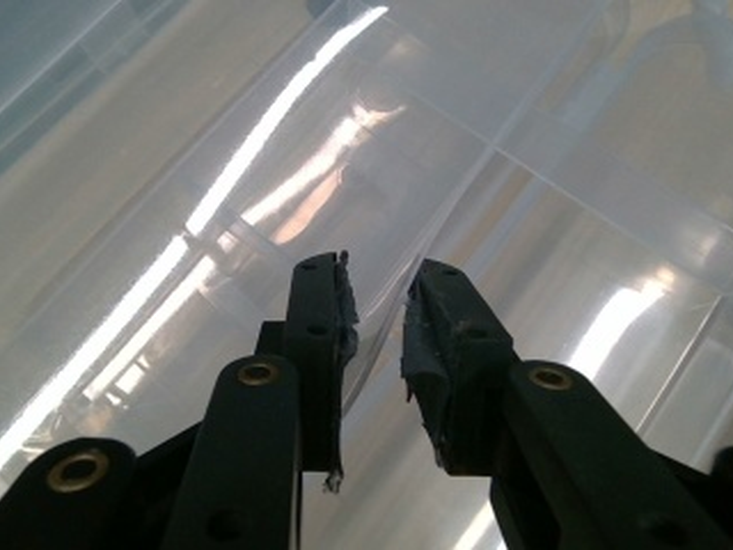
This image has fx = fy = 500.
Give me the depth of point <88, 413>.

Around 253 mm

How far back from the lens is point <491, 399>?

Around 79 mm

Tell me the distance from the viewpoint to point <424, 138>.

Around 309 mm

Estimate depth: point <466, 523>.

Around 248 mm

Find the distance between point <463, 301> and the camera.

Around 91 mm

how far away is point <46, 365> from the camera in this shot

Around 261 mm

